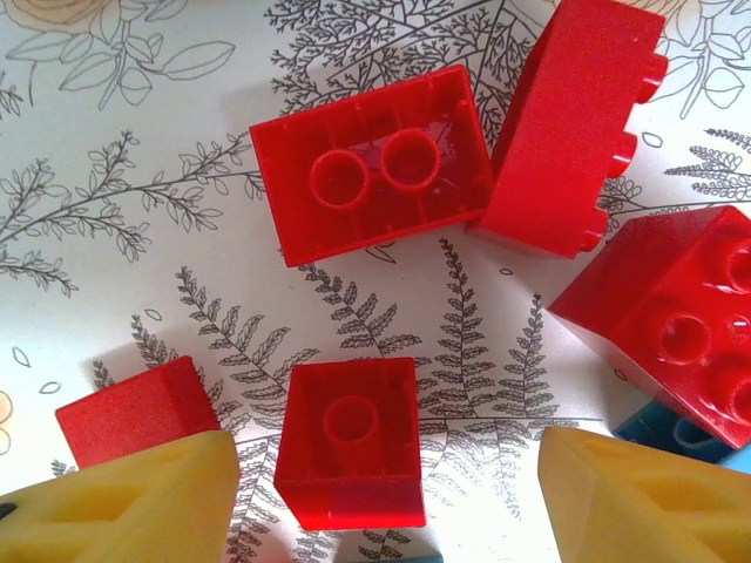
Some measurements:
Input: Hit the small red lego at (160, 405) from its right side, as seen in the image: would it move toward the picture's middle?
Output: no
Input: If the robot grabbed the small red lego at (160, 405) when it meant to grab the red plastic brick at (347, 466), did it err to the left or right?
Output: left
